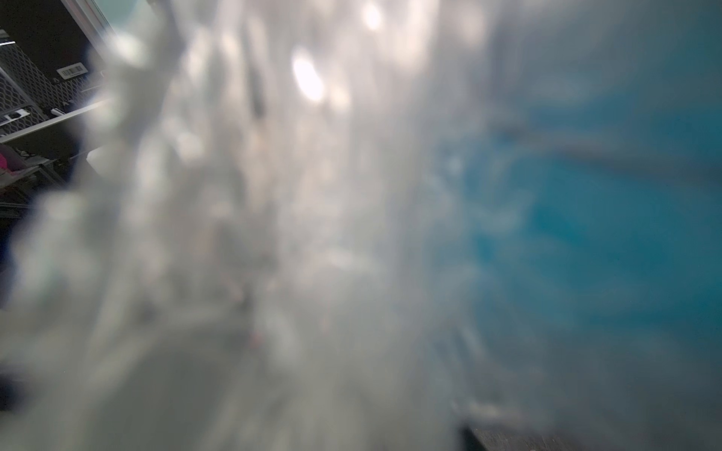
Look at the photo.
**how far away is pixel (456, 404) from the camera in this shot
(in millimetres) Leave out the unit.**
117

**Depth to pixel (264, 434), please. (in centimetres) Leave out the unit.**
5.8

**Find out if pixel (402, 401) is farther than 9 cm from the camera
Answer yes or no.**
Yes

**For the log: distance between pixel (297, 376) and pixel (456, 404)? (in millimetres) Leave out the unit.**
84

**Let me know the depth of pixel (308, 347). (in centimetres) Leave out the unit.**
16.5

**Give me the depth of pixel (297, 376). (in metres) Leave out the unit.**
0.076

